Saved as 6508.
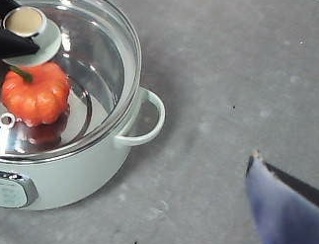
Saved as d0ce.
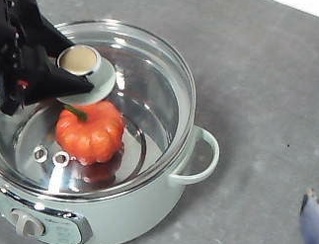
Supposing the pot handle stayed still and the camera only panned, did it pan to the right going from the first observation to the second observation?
No.

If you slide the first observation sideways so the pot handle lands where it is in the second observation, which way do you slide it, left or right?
Right.

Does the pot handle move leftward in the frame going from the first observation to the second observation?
No.

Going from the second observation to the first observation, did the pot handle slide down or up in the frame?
Up.

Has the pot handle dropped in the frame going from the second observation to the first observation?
No.

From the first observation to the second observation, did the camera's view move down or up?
Up.

